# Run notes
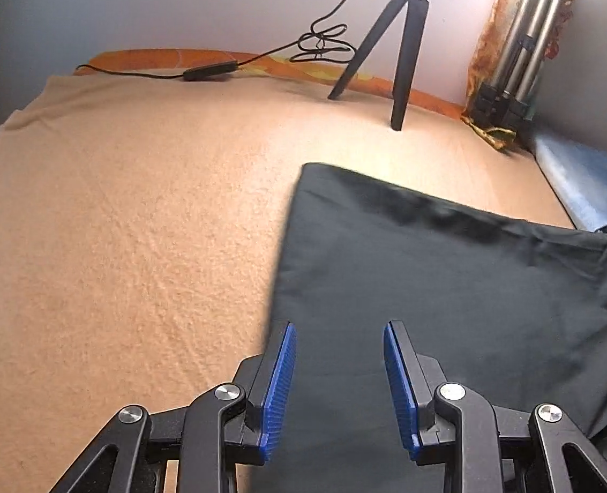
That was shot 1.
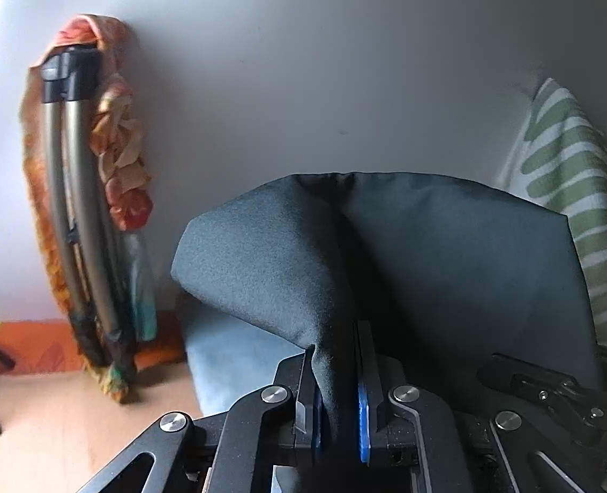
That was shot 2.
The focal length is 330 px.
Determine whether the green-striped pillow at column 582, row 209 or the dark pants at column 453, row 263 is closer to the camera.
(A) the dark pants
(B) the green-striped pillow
A
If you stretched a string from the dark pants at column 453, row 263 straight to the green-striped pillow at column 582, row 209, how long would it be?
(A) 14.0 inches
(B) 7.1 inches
A
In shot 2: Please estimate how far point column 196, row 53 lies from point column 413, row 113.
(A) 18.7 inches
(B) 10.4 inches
B
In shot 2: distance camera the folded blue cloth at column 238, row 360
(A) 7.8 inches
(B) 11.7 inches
B
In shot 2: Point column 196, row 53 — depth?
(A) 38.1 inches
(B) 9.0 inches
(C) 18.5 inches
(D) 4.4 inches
B
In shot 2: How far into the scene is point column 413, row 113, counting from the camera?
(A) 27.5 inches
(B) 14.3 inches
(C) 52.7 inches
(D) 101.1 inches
B
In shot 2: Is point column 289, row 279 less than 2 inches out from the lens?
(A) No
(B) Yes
A
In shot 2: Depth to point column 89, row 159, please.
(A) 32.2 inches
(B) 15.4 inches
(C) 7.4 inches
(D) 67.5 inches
C
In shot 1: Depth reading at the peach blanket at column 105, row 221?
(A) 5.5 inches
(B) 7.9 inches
B
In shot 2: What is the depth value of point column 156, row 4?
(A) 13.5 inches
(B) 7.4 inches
B
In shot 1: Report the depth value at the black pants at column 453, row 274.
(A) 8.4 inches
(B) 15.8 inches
A
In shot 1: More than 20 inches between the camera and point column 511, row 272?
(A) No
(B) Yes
A
